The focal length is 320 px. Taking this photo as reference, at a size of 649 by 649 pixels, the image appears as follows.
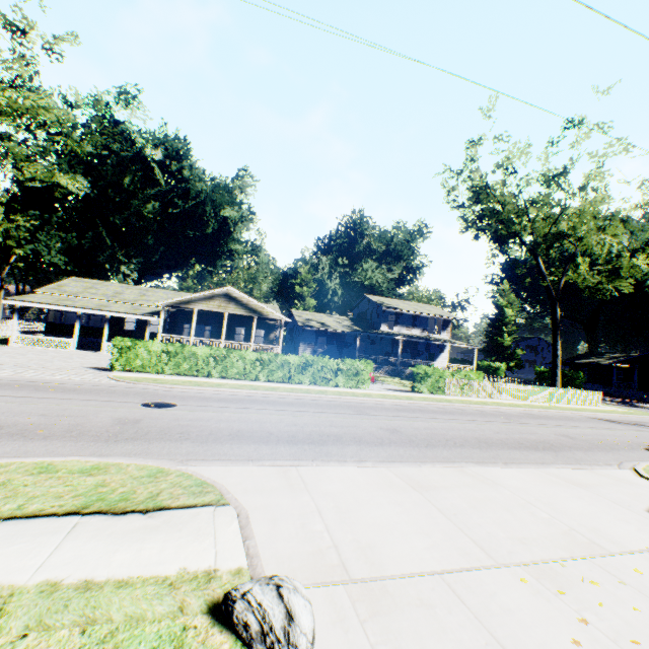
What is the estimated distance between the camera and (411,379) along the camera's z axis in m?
33.5

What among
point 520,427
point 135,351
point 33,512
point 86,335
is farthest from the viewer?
point 86,335

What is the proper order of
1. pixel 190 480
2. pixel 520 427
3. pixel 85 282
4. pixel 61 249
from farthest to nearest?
pixel 61 249
pixel 85 282
pixel 520 427
pixel 190 480

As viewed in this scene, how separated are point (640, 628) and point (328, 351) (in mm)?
35165

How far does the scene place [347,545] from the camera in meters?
4.35

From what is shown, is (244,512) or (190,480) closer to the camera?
(244,512)

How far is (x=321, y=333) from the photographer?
3841cm

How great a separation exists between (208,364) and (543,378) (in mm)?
49980

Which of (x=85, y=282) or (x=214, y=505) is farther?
(x=85, y=282)

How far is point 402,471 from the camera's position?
287 inches

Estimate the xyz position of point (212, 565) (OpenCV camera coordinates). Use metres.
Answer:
(-1.25, 2.68, 3.61)

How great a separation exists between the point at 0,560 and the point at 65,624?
122 cm

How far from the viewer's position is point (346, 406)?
14.8 m

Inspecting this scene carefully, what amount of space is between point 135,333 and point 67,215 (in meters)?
31.5

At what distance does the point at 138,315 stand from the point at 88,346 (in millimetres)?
9943

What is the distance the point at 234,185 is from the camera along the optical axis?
58156mm

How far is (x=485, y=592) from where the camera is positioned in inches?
148

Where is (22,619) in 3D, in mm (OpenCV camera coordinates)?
(-2577, 2516, 2771)

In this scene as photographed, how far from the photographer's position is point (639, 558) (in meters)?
4.86

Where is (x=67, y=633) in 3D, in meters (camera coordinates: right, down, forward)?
(-2.18, 2.61, 2.75)

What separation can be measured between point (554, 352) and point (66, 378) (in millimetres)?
33396

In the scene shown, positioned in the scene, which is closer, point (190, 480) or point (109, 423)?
point (190, 480)

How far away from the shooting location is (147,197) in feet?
172
